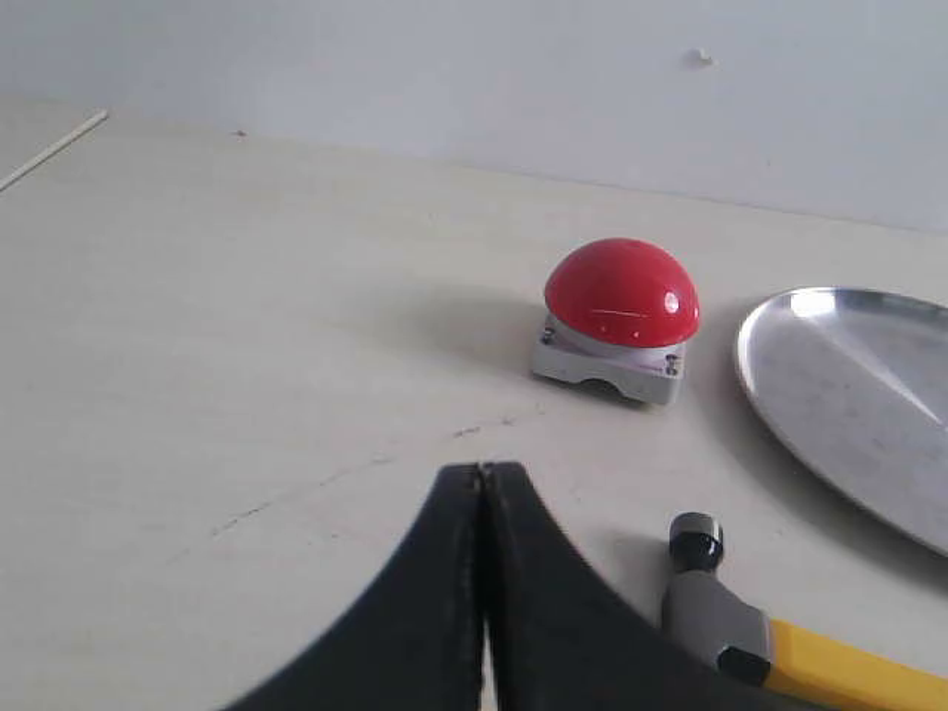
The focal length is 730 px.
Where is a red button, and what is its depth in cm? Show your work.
Location: (621, 314)
Edges: (543, 296), (694, 336)
Apparent size = sqrt((694 - 543)^2 + (336 - 296)^2) = 156 px
Physical size: about 8.8 cm
Depth = focal length * physical size / apparent size = 730 * 8.8 / 156 = 41.2 cm
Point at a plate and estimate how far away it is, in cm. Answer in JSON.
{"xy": [859, 402], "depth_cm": 45.5}
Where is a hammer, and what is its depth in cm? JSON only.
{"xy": [726, 624], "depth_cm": 27.9}
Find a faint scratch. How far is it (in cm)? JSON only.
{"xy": [379, 462], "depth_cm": 36.4}
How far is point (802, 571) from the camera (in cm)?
34.2
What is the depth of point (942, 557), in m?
0.359
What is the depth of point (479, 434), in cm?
38.9
